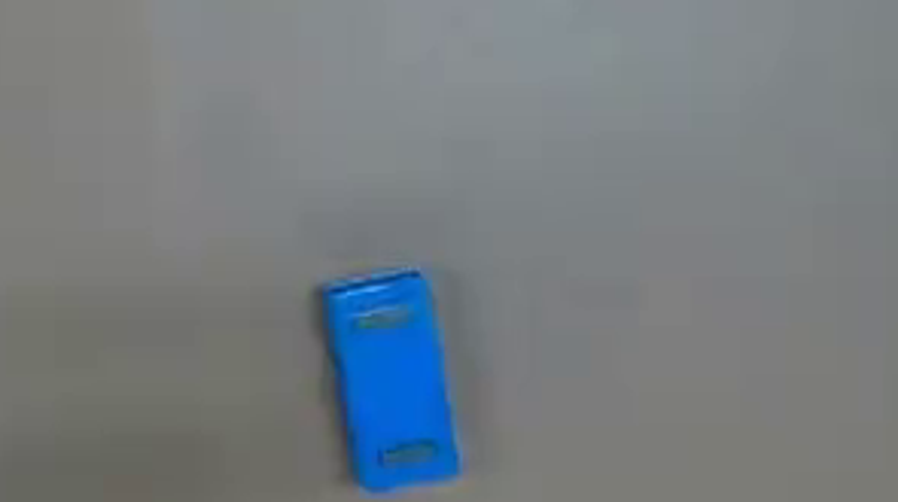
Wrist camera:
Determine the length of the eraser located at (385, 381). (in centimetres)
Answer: 11.2 centimetres
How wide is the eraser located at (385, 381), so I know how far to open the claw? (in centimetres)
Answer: 5.6 centimetres
